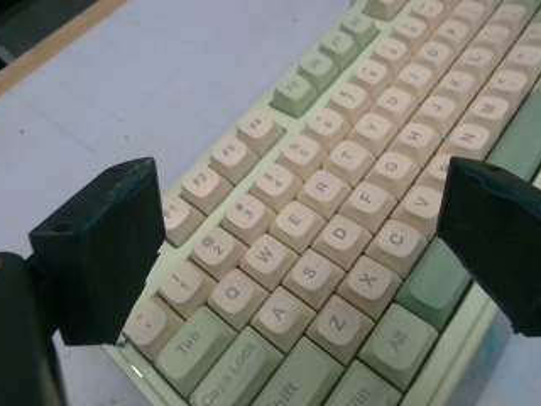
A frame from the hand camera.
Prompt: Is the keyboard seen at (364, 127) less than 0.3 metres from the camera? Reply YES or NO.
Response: YES

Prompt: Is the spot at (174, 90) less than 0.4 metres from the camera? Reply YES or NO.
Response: YES

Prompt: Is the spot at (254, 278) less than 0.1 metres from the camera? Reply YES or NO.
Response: NO

